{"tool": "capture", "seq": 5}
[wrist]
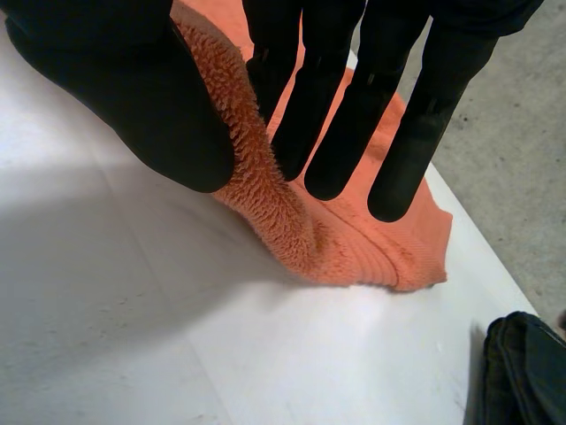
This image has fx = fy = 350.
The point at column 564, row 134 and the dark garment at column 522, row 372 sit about 41.6 cm from each other.
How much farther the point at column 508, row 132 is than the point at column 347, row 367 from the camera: 34.1 cm.
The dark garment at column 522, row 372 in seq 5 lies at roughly 22.3 cm from the camera.
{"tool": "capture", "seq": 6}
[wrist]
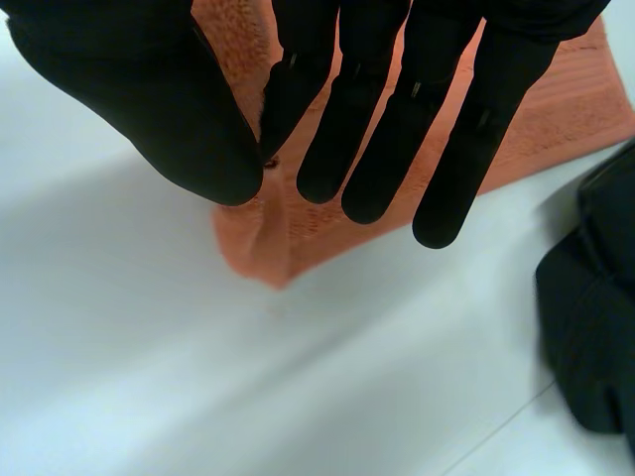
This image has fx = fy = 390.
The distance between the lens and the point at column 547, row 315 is 26.3 cm.
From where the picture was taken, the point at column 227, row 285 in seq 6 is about 19.6 cm away.
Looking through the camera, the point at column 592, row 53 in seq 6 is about 29.2 cm away.
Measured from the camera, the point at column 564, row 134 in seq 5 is 48.6 cm away.
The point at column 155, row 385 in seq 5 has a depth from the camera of 11.6 cm.
